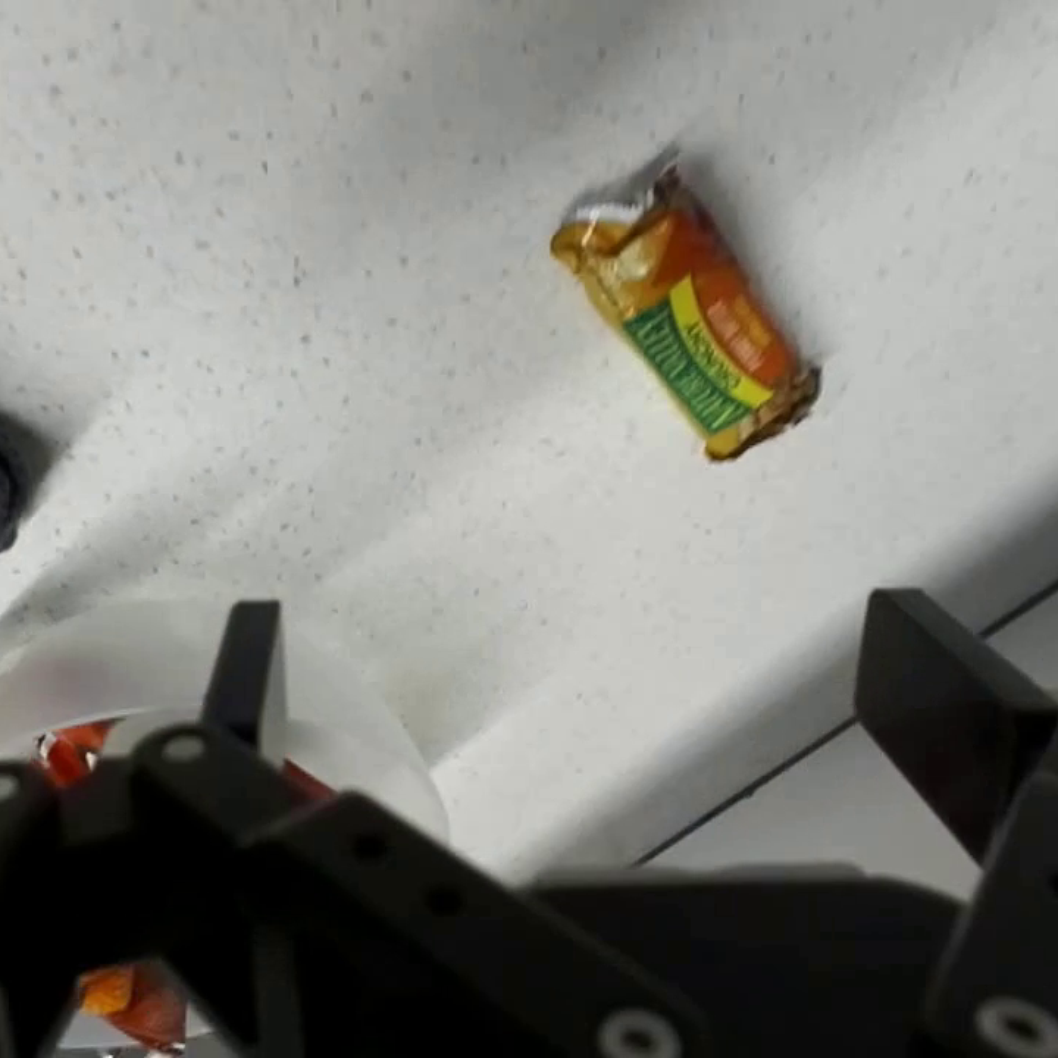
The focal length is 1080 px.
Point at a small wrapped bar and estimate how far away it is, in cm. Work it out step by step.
Position in the image: (697, 329)
Opposite edges: (630, 346), (746, 272)
Size in the image = √((746 - 630)² + (346 - 272)²) = 138 px
Real size ≈ 4.0 cm
Distance = focal length · real size / size in the image = 1080 · 4.0 / 138 = 31.3 cm
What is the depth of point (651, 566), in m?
0.417
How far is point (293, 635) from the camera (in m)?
0.397
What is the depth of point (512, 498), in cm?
38.1
